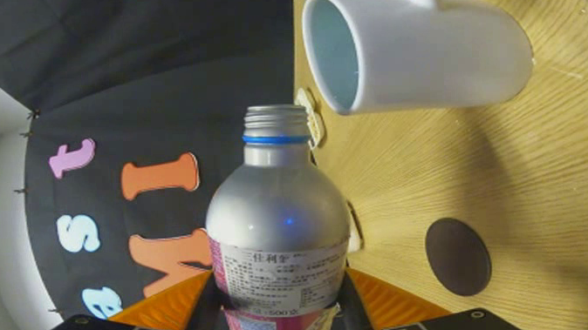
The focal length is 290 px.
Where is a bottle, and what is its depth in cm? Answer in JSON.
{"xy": [276, 221], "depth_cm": 9.9}
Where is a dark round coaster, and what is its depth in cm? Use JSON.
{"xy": [458, 256], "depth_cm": 20.9}
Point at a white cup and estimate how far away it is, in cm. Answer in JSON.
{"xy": [427, 28], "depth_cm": 8.2}
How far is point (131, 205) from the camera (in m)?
0.952
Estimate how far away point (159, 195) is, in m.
0.955
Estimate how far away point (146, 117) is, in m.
0.978
